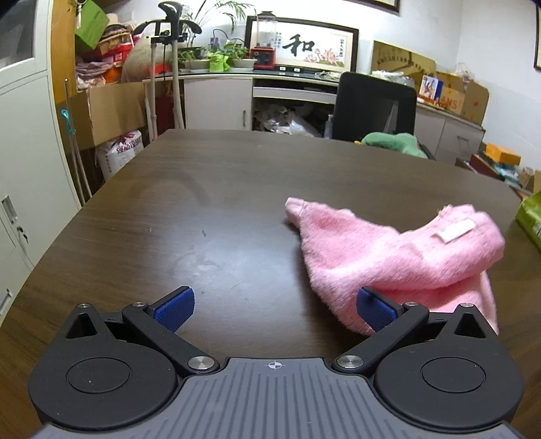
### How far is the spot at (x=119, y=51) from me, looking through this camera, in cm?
129.6 cm

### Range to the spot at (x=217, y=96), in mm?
1349 mm

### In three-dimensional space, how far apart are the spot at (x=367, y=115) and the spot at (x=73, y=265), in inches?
54.7 in

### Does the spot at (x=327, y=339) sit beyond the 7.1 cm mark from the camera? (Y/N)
Y

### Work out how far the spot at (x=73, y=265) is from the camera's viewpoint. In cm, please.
19.9 cm

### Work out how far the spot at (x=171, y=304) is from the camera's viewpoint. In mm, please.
110 mm

